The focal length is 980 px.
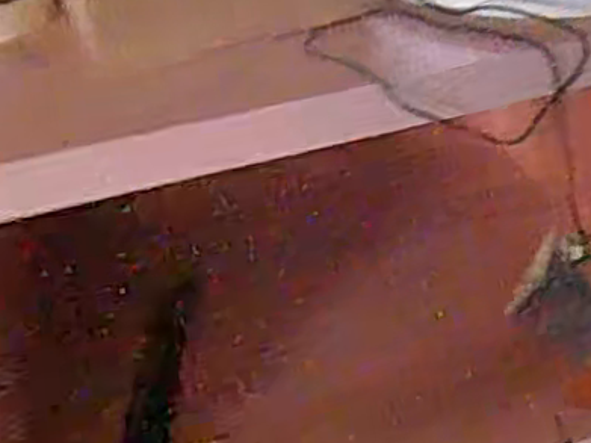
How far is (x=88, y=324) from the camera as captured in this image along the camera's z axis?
767mm

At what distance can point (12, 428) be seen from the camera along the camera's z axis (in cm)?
76.3

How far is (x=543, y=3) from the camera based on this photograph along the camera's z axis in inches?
28.96

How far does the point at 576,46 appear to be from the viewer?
681 mm

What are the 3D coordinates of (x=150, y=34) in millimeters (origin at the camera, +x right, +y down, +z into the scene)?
(-102, -138, 742)

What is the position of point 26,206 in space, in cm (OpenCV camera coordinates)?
(-17.8, -1.2, 72.2)

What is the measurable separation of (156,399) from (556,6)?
43.3cm

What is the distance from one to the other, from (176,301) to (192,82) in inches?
6.53

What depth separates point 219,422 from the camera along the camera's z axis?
803 millimetres

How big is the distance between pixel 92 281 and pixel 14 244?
0.062 m

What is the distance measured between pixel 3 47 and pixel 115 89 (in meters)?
0.086

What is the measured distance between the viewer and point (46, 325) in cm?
75.5

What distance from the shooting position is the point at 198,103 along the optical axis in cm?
76.5

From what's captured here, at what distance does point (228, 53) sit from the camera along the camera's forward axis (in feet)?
2.479

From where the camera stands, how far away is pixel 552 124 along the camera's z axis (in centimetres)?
70.7

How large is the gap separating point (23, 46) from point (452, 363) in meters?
0.417

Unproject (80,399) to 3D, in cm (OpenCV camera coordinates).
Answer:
(-15.3, 13.0, 78.5)

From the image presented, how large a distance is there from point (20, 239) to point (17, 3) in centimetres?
19.9
